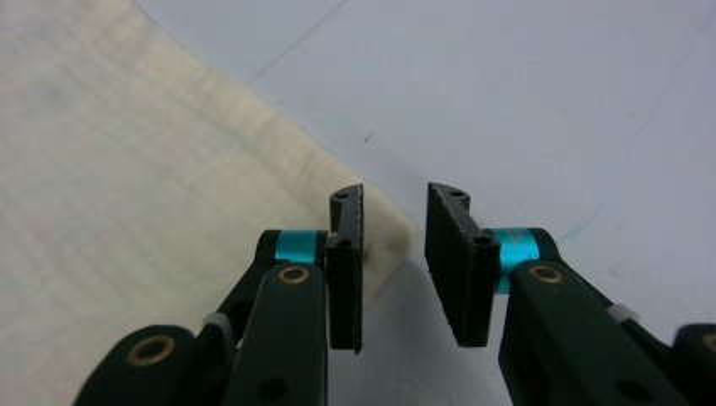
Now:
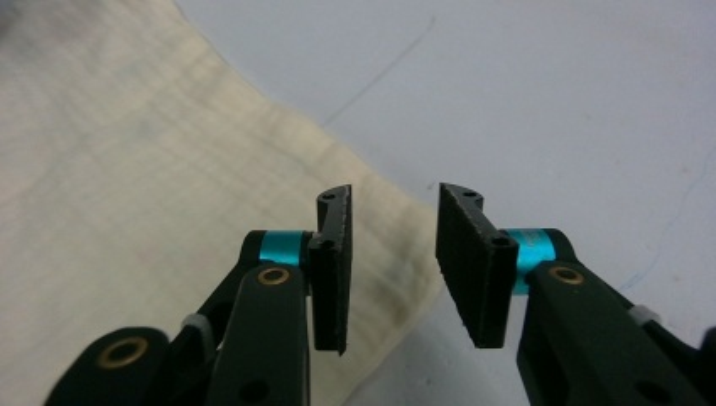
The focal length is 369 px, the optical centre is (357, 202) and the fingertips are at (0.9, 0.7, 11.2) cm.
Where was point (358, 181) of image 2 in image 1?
[303, 158]
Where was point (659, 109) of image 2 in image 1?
[607, 55]
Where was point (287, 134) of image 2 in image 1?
[223, 104]
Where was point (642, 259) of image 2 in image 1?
[586, 207]
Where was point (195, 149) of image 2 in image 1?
[113, 118]
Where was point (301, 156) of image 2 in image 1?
[237, 128]
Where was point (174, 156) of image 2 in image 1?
[88, 125]
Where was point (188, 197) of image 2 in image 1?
[101, 169]
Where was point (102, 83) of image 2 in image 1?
[5, 48]
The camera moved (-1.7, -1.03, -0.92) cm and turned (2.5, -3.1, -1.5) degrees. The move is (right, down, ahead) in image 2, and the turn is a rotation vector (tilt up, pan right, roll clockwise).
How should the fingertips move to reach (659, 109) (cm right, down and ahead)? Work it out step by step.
In image 1: (607, 55)
Lens distortion: small
Corrected for the turn = (607, 55) rotated by (-2.5, 3.1, 1.5) degrees = (637, 75)
Parallax in y = 75 - 109 = -34 px
Pixels from centre = 75 - 202 = -127 px
Depth = (focal length * move down - pixels from centre * move ahead) / parallax = (369 * (-1.03) - (-127) * (-0.92)) / (-34) = (-380.07 - 116.84) / (-34) = -496.91 / (-34) = 14.6 cm
Right of the camera ≈ 12.1 cm
Down from the camera ≈ -3.7 cm
From the fingertips = (right, down, depth) - fingertips = (12.1, -3.7, 14.6) - (0.9, 0.7, 11.2) = (11.2, -4.4, 3.4) cm
Between the fingers? no
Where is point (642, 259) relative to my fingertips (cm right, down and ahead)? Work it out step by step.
In image 1: (586, 207)
Lens distortion: small
Corrected for the turn = (586, 207) rotated by (-2.5, 3.1, 1.5) degrees = (615, 230)
Parallax in y = 230 - 259 = -29 px
Pixels from centre = 230 - 202 = 28 px
Depth = (focal length * move down - pixels from centre * move ahead) / parallax = (369 * (-1.03) - 28 * (-0.92)) / (-29) = (-380.07 - (-25.76)) / (-29) = -354.31 / (-29) = 12.2 cm
Right of the camera ≈ 9.6 cm
Down from the camera ≈ 1.9 cm
From the fingertips = (right, down, depth) - fingertips = (9.6, 1.9, 12.2) - (0.9, 0.7, 11.2) = (8.7, 1.2, 1.0) cm
Between the fingers? no
